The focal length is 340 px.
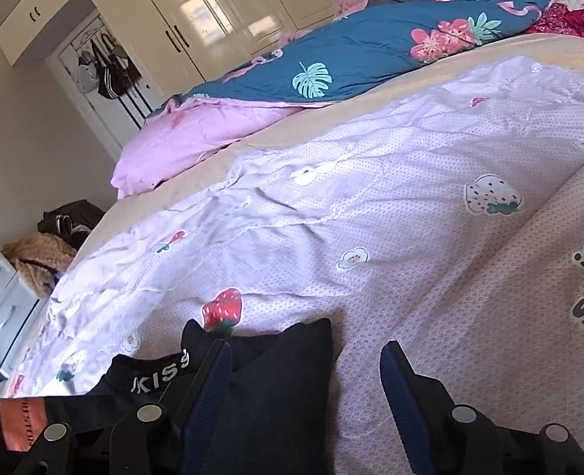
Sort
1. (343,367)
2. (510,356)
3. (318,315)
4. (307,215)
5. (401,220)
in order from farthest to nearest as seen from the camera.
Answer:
(307,215) > (401,220) > (318,315) > (343,367) > (510,356)

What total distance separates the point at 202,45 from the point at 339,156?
2.330 meters

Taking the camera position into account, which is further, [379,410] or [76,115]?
[76,115]

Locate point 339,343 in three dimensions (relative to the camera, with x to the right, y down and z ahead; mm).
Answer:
(35, 79, 240)

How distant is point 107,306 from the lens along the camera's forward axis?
511 millimetres

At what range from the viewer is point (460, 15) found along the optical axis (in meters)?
0.672

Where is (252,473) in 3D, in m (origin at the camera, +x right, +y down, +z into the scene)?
(-0.027, 0.151, 0.176)

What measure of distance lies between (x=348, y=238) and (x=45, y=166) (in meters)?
2.882

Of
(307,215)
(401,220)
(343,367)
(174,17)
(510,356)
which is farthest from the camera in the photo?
(174,17)

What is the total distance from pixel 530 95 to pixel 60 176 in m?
3.075

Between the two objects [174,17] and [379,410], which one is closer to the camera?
[379,410]

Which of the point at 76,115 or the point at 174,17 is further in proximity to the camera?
the point at 76,115

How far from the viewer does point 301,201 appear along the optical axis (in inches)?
17.64

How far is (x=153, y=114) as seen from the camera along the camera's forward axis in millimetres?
1322

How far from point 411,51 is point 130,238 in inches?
31.97

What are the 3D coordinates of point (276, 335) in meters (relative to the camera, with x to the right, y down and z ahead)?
(-0.013, 0.083, 0.276)

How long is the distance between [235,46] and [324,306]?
8.299ft

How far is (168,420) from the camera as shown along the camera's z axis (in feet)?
0.231

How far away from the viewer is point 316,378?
0.679ft

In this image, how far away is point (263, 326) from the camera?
0.975ft

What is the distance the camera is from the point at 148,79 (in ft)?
7.563

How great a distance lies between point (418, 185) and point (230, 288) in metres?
0.239

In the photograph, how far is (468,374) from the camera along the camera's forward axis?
6.74 inches
